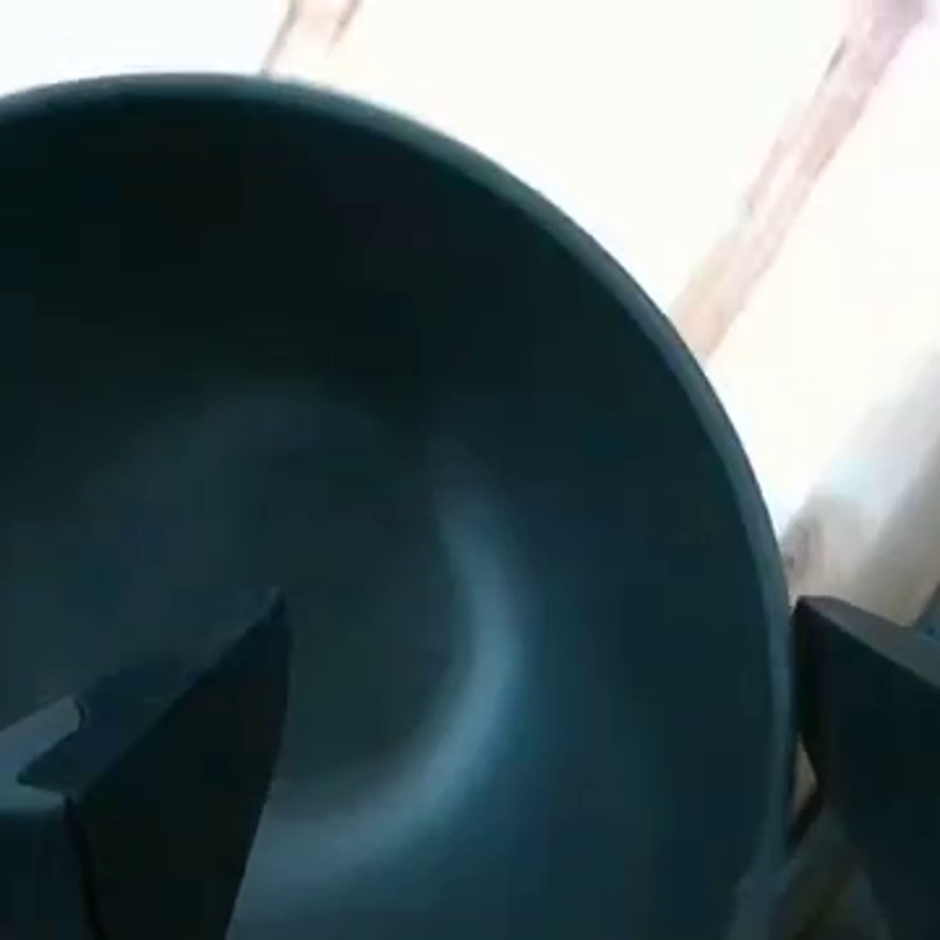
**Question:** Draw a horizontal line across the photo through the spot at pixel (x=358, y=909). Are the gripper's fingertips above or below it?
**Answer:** above

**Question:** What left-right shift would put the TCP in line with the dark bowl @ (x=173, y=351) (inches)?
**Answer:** 2.5 inches to the left

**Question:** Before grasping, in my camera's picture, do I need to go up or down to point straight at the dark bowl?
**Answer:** up

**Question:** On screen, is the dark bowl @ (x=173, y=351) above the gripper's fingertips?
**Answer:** yes

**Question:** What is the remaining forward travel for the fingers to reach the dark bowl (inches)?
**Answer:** 2.2 inches

